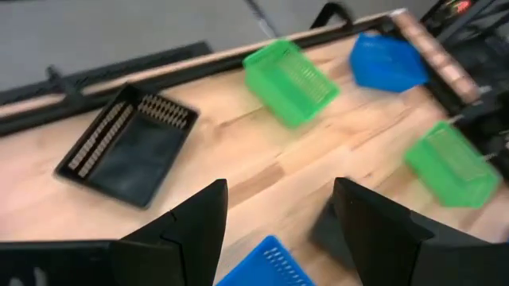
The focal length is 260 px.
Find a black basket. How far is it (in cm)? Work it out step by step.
Location: (127, 147)
Edge pixels: (100, 192), (153, 92)
Size in the image = sqrt((153 - 100)^2 + (192 - 92)^2) = 113 px
Physical size: about 15.3 cm
Depth = focal length * physical size / size in the image = 260 * 15.3 / 113 = 35.2 cm
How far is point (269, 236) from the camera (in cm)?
31.9
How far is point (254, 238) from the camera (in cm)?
37.1
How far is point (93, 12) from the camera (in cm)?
146.0
